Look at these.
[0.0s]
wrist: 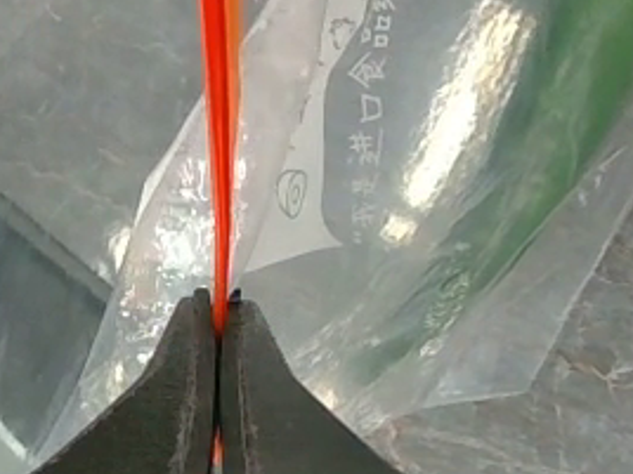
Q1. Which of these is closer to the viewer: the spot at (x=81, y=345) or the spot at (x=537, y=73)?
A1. the spot at (x=537, y=73)

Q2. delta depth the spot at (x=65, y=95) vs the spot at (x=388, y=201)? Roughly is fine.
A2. about 94 millimetres

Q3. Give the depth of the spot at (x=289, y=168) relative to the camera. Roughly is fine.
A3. about 364 millimetres

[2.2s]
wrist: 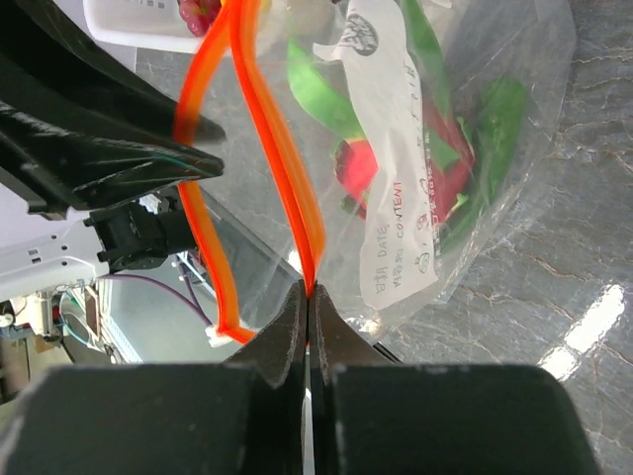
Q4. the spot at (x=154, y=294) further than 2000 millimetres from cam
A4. no

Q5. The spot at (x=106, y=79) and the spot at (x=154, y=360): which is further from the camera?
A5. the spot at (x=154, y=360)

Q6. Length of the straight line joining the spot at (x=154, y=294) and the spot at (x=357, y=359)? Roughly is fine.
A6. about 739 millimetres

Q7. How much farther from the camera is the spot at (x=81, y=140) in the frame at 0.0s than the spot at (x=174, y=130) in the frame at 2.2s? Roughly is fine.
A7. 231 millimetres

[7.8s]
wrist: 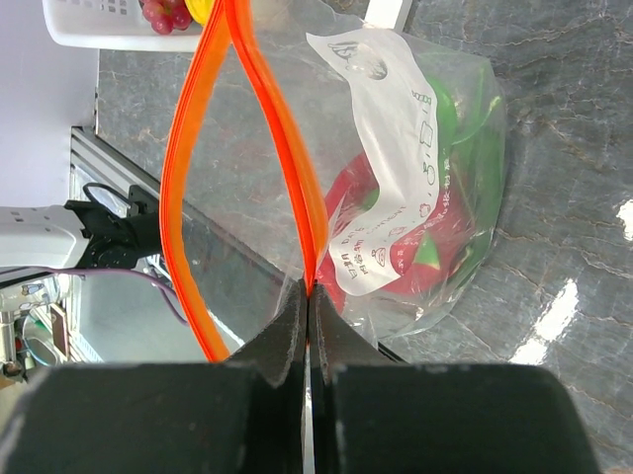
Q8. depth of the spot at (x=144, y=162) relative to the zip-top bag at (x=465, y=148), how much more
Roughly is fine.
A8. about 303 millimetres

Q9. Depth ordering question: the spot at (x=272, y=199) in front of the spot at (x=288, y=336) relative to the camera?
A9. no

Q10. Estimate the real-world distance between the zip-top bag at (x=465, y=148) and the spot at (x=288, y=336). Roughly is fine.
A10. about 258 millimetres

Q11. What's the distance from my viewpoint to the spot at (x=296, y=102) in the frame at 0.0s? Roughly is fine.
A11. about 355 millimetres

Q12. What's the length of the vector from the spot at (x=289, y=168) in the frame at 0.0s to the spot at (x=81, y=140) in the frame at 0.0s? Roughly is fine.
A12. about 139 millimetres

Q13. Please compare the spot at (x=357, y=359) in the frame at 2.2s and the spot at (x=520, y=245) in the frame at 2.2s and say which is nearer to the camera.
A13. the spot at (x=357, y=359) in the frame at 2.2s

